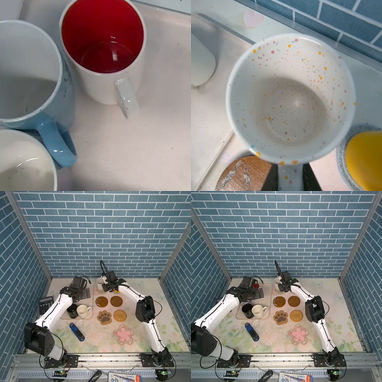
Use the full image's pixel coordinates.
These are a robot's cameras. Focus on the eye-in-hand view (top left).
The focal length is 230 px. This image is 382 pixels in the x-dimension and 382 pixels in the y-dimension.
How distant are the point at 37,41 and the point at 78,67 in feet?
0.13

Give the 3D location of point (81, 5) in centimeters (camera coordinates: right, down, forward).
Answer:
(-0.9, -8.1, 27.6)

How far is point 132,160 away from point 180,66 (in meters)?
0.14

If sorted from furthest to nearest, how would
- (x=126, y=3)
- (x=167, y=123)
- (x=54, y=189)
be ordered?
1. (x=167, y=123)
2. (x=126, y=3)
3. (x=54, y=189)

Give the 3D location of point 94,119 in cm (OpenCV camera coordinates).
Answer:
(0.1, 2.9, 31.1)

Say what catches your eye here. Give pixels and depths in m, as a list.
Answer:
- shallow beige plastic tray [163, 162]: 0.278 m

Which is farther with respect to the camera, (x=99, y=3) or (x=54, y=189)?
(x=99, y=3)

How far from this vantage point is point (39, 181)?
0.29 m

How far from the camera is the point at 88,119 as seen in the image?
31.2 cm

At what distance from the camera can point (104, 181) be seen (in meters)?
0.28

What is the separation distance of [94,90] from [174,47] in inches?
5.41

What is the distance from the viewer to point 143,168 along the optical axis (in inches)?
11.00

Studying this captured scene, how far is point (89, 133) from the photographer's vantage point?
30.5cm

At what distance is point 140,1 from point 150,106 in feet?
0.48

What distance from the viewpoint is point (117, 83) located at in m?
0.25

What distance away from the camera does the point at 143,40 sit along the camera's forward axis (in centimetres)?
24.4

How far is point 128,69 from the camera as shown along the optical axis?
0.24 m

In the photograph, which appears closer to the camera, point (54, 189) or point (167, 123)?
point (54, 189)
